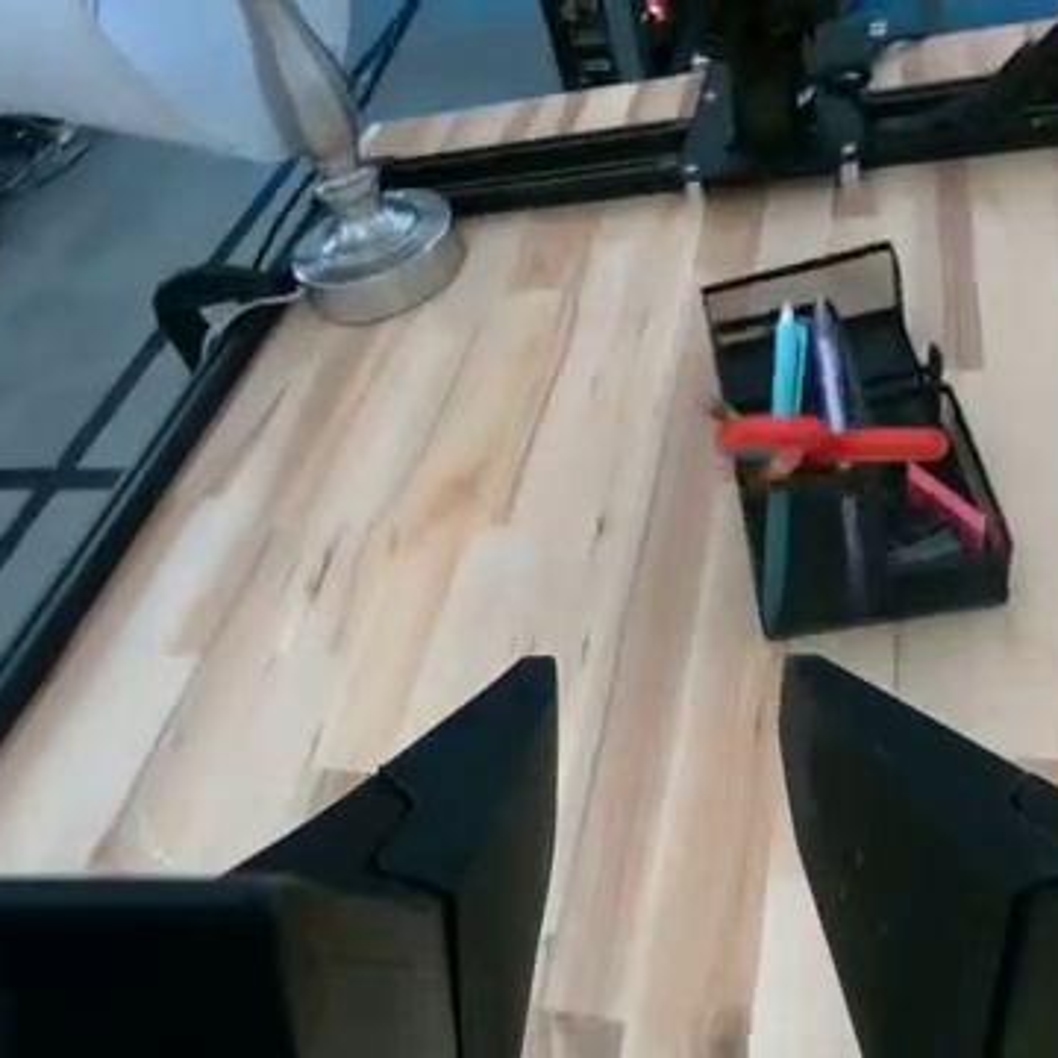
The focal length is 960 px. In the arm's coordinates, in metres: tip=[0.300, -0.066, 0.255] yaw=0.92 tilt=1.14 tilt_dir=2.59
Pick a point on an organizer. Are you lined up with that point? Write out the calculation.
Organizer: pixel (897, 395)
Going straight down, the gripper lands: below the picture
Error right in the picture: about 0.097 m
Error up in the picture: about 0.307 m
Picture right, in the arm's axes = (cos(yaw), sin(yaw)) = (cos(0.92), sin(0.92)) = (0.606, 0.796)
Picture up, in the arm's axes = (-sin(yaw), cos(yaw)) = (-0.796, 0.606)
Move = error right * picture right + error up * picture up = 0.097 * (0.606, 0.796) + 0.307 * (-0.796, 0.606) = (-0.186, 0.263) m
Goal = tip + move = (0.300, -0.066) + (-0.186, 0.263) = (0.114, 0.197) m
Distance to move = sqrt((-0.186)^2 + 0.263^2) = 0.322 m
Lined up (within 0.02 m)? 0.322 >= 0.02, so no
